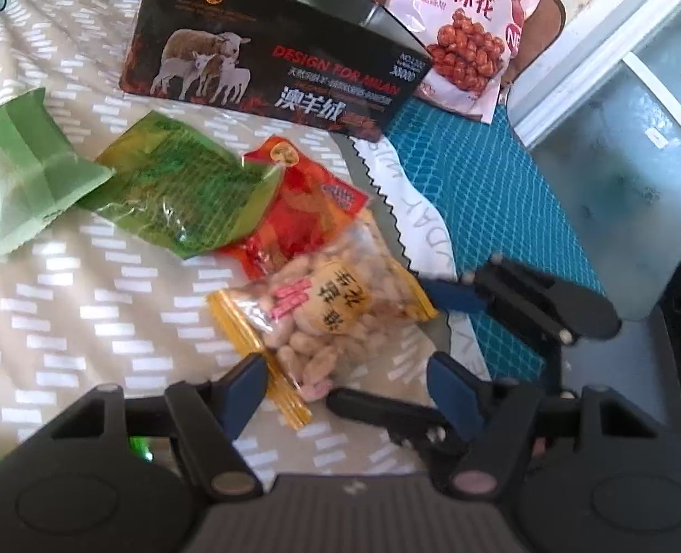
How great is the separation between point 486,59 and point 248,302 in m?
0.392

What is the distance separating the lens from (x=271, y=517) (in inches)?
2.05

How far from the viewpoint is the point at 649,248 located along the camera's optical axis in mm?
482

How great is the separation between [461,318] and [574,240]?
31.6cm

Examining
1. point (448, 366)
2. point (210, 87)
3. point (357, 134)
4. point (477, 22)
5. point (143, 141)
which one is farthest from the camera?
point (477, 22)

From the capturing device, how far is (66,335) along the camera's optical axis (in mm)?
124

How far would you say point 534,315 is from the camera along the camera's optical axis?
0.190 metres

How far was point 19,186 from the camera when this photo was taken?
0.120 metres

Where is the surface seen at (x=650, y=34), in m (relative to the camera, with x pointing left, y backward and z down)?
(-0.486, -0.412, -0.379)

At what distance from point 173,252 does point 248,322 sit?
0.147 ft

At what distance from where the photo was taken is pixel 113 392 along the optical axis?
0.087 meters

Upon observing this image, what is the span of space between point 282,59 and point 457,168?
205 mm

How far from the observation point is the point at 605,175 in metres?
0.530

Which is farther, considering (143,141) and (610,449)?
(143,141)

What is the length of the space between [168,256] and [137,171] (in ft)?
0.147

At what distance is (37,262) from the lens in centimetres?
12.9

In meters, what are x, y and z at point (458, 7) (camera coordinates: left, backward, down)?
(-0.121, -0.343, -0.280)

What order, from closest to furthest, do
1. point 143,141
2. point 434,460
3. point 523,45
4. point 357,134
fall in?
point 434,460 → point 143,141 → point 357,134 → point 523,45

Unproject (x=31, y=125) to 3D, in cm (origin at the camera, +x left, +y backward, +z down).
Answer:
(13.6, -13.1, -6.4)

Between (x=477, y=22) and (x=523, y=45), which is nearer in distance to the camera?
(x=477, y=22)

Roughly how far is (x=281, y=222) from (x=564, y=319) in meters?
0.153

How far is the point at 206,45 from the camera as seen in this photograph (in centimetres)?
19.6
